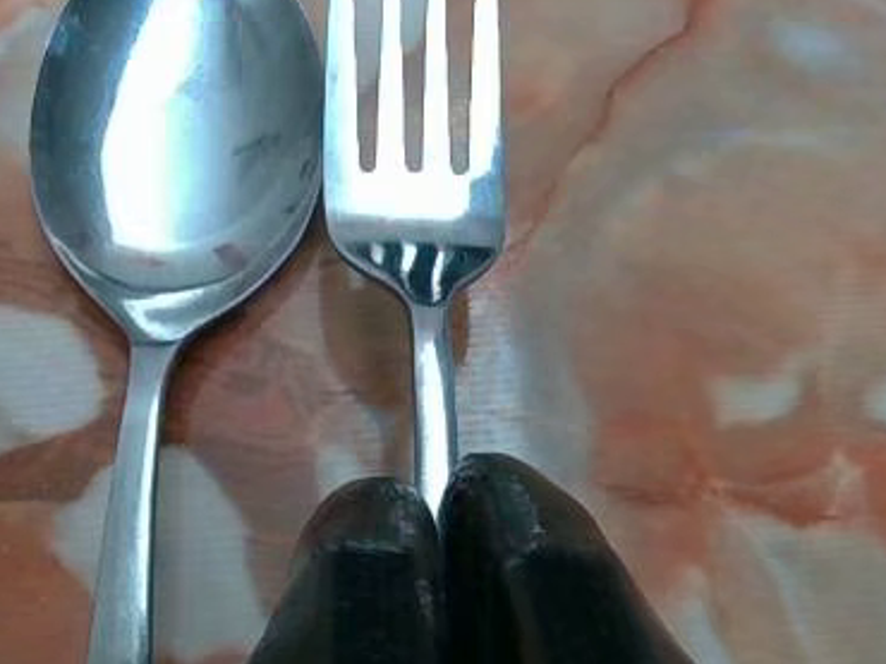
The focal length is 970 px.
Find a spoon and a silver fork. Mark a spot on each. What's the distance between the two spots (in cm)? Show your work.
Spoon: at (178, 82), depth ≈ 14.0 cm
Silver fork: at (422, 228), depth ≈ 13.4 cm
Offset in the image plane ≈ 4.2 cm
Depth offset = 14.0 - 13.4 = 0.6 cm
Straight-line distance = √(offset in the image plane² + depth offset²) = √(4.2² + 0.6²) = 4.2 cm
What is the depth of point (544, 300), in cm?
13.8
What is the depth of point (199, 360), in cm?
13.0
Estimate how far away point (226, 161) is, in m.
0.137
